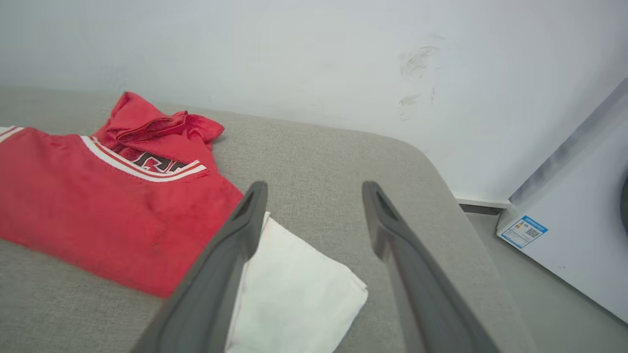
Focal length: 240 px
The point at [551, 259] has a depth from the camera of 70 centimeters.
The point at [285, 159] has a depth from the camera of 34 centimeters.
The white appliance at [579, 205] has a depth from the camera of 62 centimeters.
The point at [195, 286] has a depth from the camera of 6 centimeters.
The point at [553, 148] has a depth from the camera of 69 centimeters.
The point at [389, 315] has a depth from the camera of 21 centimeters.
